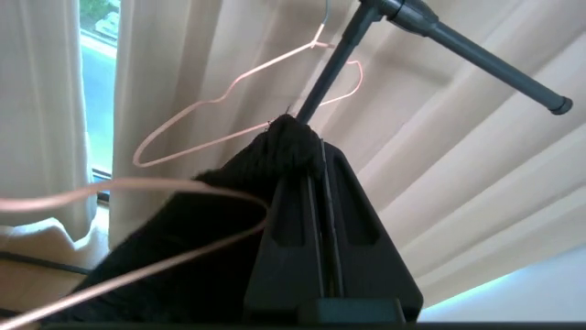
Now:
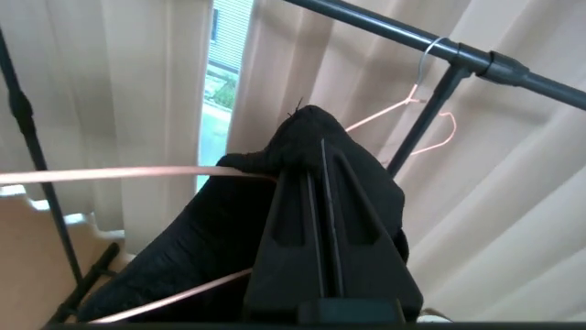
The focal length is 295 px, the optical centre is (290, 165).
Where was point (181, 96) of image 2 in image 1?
[46, 27]
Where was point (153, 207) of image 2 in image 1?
[30, 170]
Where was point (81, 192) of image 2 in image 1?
out of view
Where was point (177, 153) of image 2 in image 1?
[52, 103]
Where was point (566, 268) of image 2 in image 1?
[453, 217]
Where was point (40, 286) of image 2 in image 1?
out of view
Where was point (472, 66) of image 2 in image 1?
[382, 6]
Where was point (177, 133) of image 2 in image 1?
[48, 77]
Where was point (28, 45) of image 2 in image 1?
out of view
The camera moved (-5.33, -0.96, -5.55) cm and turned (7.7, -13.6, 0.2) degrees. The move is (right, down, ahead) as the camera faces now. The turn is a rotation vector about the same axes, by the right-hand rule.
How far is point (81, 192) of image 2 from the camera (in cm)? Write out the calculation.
Match in image 1: out of view, so can't triangulate
Estimated depth ≈ 112.2 cm
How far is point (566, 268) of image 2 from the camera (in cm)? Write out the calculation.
Match in image 1: (453, 217)
Lens distortion: too large to triangulate
Estimated depth ≈ 74.3 cm
